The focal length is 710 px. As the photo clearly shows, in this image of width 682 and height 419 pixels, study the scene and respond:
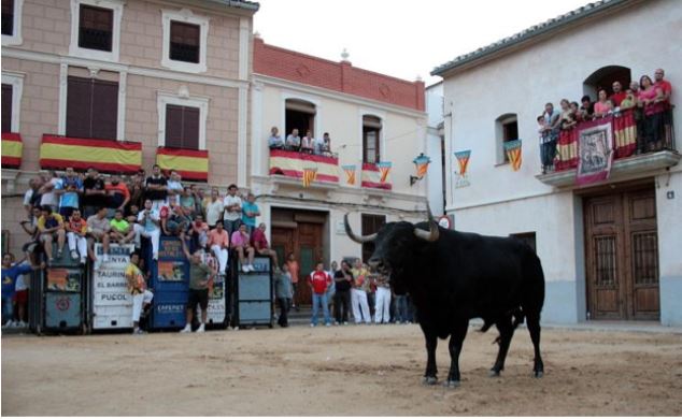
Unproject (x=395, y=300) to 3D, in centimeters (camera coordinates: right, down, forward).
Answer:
(171, 287, 2238)

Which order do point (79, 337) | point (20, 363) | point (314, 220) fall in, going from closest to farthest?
point (20, 363)
point (79, 337)
point (314, 220)

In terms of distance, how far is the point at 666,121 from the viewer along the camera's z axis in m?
17.0

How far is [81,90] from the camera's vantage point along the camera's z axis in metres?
23.1

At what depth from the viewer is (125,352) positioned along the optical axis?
37.2 feet

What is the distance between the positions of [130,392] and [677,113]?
15.0 meters

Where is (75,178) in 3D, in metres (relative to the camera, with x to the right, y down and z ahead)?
(-6.73, -0.78, 18.00)

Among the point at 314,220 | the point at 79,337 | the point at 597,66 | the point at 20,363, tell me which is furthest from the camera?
the point at 314,220

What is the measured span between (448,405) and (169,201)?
43.4 feet

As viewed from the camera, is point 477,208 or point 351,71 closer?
point 477,208

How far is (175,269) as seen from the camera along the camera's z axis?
57.0ft

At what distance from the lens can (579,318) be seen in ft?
62.4

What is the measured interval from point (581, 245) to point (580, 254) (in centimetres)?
24

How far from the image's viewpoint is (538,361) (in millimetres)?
8211

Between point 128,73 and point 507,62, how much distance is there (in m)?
12.4

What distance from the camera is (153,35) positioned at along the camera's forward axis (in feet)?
80.3

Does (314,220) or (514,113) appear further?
(314,220)

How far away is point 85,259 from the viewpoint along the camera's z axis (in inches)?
640

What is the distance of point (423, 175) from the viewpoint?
29.9 meters

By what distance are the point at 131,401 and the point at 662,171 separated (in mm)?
14737

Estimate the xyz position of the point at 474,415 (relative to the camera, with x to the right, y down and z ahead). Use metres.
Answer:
(1.09, 1.67, 5.76)

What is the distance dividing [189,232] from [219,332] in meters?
2.58

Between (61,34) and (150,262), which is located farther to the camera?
(61,34)
